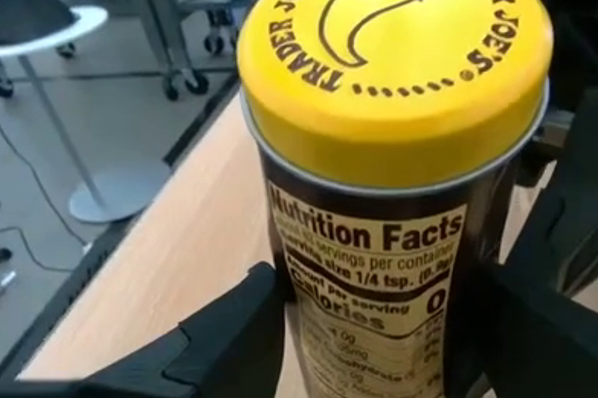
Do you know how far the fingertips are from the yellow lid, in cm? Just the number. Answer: 5.8
